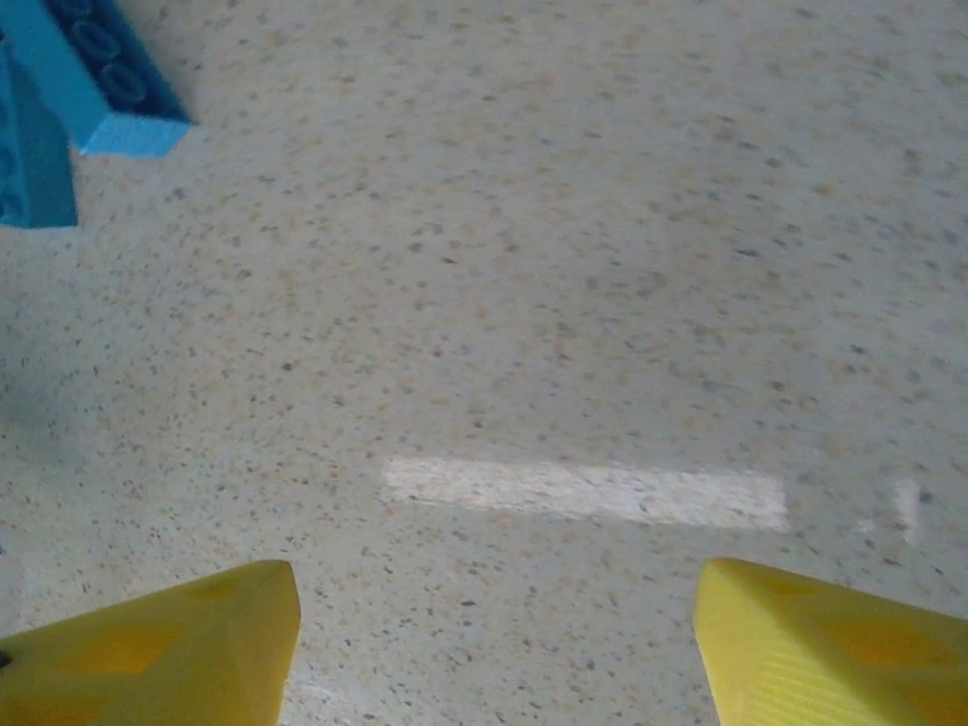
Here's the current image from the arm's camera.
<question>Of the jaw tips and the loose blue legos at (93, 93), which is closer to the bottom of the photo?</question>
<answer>The jaw tips.</answer>
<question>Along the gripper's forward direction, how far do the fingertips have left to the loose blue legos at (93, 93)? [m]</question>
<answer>0.127m.</answer>
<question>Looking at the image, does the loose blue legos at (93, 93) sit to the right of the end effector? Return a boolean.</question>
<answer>False</answer>
